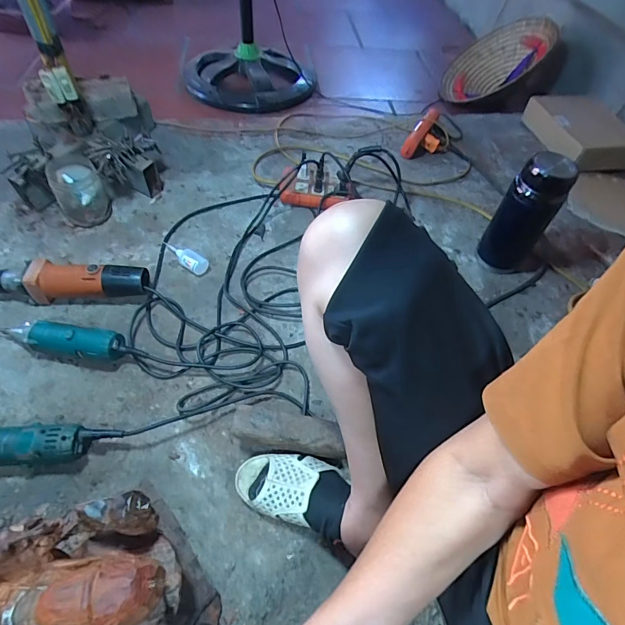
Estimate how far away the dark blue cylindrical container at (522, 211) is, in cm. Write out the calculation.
Endpoints: (562, 155), (489, 266)
Physical size ≈ 26.5 cm
Size in pixels = √((562 − 489)² + (266 − 155)²) = 133 px
Focal length ≈ 390 px
Depth = focal length × physical size ÷ size in pixels = 390 × 26.5 ÷ 133 = 77.7 cm
